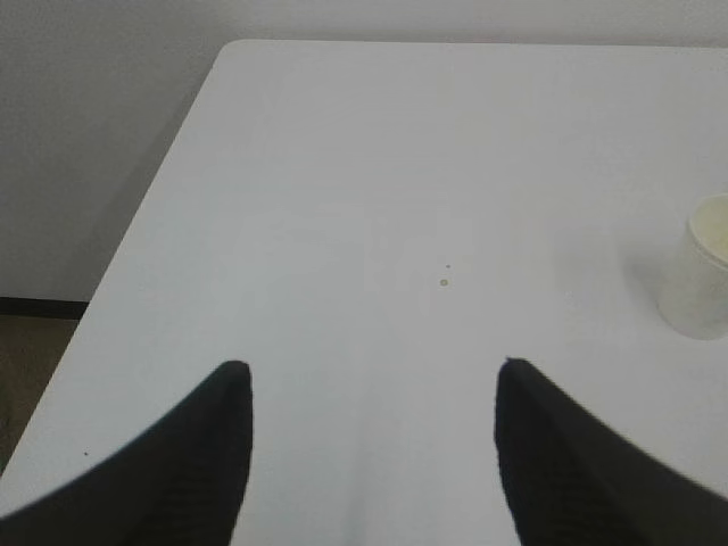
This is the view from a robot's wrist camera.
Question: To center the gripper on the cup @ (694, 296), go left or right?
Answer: Right.

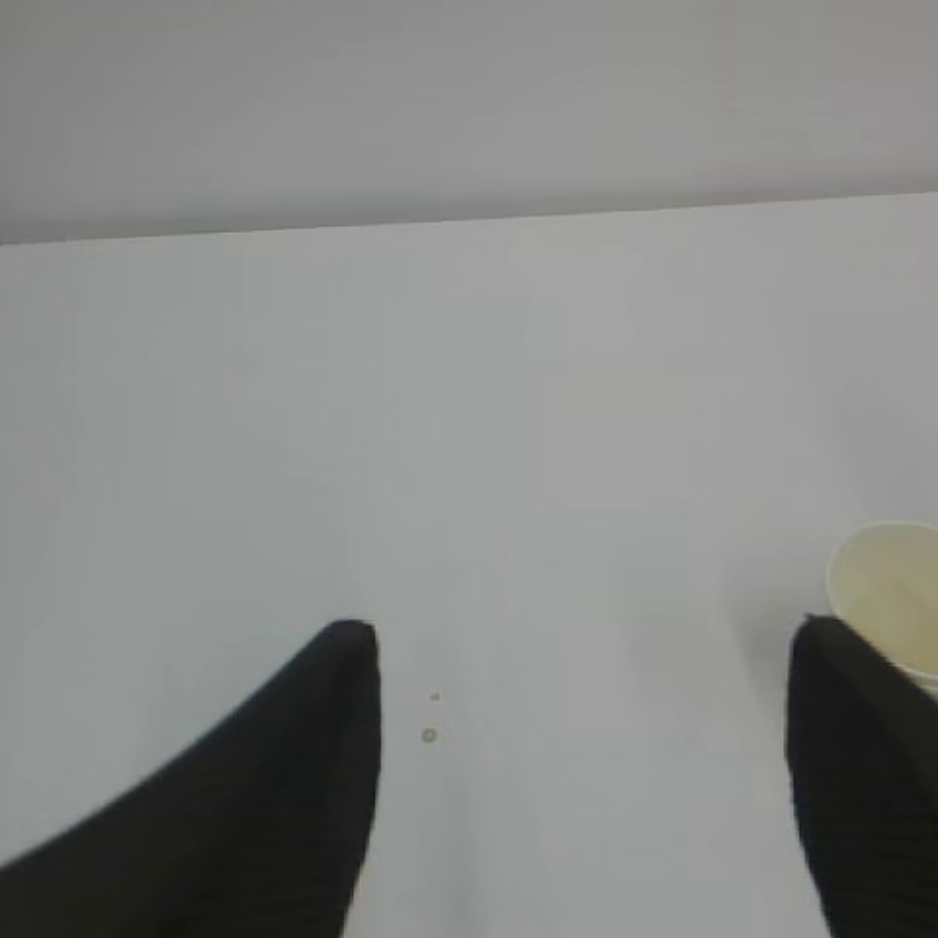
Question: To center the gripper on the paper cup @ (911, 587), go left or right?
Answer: Right.

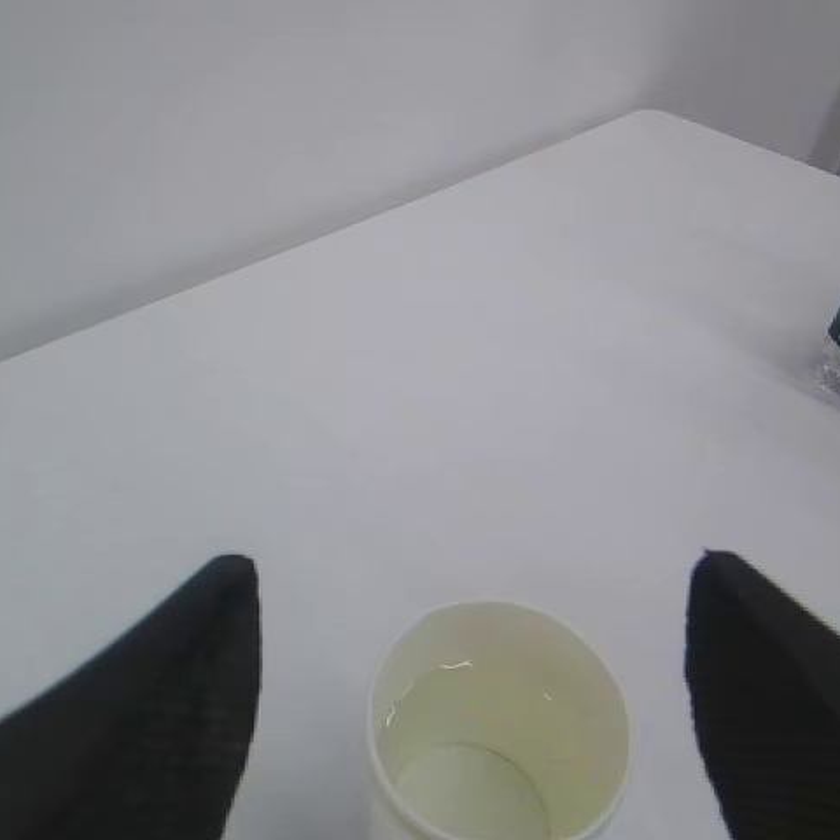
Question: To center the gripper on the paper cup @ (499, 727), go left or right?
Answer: Right.

